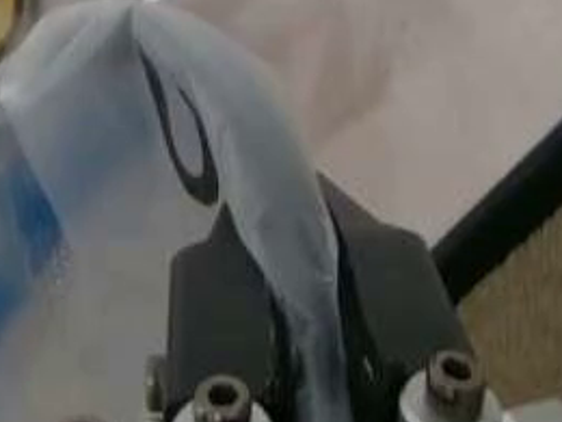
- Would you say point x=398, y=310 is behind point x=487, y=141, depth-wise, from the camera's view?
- No.
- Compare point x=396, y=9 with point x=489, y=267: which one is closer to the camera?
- Point x=396, y=9.
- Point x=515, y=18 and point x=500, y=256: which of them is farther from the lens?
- Point x=500, y=256.
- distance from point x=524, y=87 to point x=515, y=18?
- ~43 mm.
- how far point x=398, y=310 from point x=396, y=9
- ~349 mm.
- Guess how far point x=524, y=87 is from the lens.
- ~487 mm.
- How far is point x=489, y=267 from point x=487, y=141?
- ~90 mm.
